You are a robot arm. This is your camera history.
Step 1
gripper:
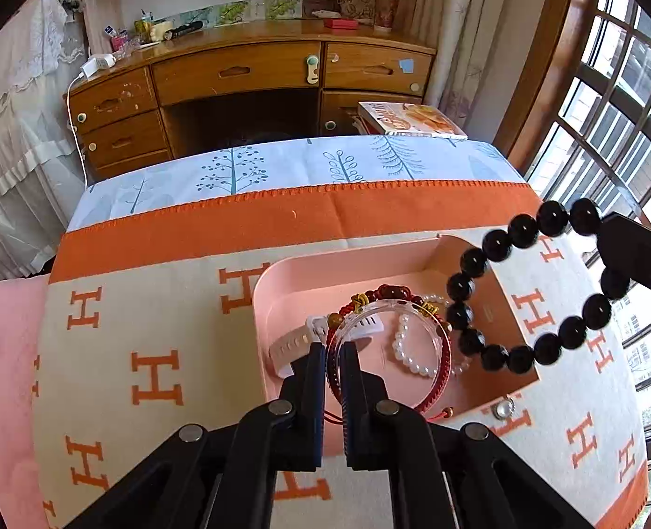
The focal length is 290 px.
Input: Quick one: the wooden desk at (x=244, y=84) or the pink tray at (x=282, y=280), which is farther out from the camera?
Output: The wooden desk.
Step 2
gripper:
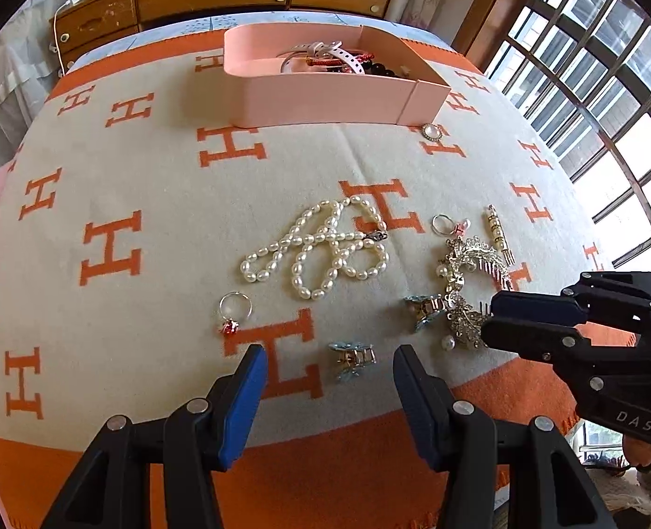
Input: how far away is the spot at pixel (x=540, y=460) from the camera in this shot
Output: 4 centimetres.
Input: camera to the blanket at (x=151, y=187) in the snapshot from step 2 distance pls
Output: 16 centimetres.
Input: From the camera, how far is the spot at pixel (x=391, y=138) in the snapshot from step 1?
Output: 38 centimetres.
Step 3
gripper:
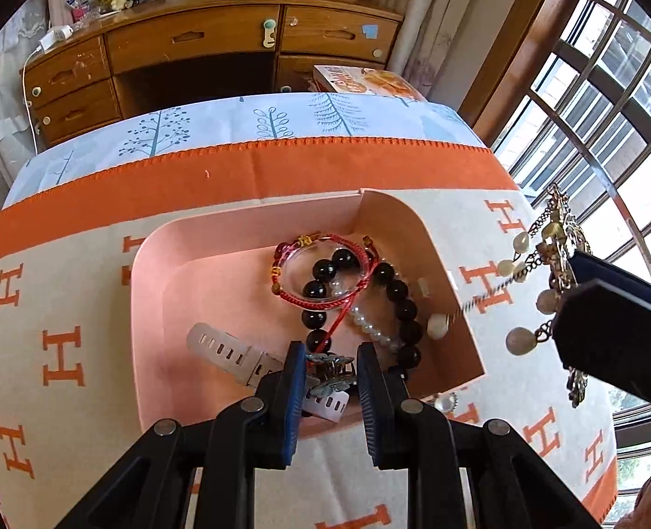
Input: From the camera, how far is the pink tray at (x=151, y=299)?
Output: 15 centimetres.
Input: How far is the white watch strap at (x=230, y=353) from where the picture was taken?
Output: 14 centimetres.
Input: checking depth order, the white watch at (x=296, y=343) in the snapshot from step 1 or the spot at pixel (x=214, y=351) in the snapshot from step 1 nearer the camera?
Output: The white watch at (x=296, y=343) in the snapshot from step 1.
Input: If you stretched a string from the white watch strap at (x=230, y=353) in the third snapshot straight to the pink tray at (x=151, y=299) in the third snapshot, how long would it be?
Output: 6 centimetres.
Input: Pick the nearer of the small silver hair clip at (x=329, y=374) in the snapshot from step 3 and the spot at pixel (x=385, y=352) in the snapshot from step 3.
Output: The small silver hair clip at (x=329, y=374) in the snapshot from step 3.
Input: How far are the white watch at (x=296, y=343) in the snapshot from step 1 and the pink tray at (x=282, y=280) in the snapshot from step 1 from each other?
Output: 6 centimetres.
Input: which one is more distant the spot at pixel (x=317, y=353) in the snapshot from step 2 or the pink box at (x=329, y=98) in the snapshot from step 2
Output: The pink box at (x=329, y=98) in the snapshot from step 2.
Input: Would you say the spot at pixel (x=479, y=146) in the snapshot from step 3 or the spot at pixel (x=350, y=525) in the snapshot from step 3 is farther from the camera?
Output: The spot at pixel (x=479, y=146) in the snapshot from step 3.
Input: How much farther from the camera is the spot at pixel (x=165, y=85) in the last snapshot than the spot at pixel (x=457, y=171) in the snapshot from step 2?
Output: 45 centimetres.
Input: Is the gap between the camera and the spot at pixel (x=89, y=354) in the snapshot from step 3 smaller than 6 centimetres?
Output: No.
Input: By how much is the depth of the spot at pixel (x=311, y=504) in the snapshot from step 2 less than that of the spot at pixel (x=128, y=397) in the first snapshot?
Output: 7 centimetres.
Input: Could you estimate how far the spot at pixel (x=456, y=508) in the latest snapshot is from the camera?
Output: 4 centimetres.
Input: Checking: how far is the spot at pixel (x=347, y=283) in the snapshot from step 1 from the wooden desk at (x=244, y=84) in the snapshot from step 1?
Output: 76 centimetres.
